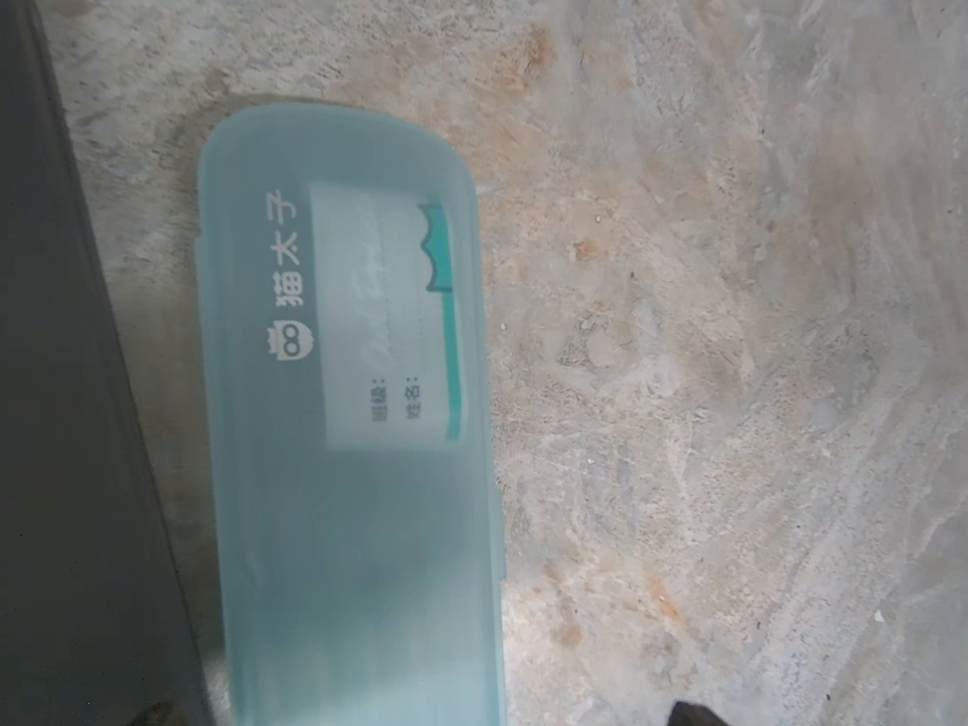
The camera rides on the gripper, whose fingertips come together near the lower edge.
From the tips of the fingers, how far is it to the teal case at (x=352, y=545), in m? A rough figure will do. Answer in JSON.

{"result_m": 0.05}

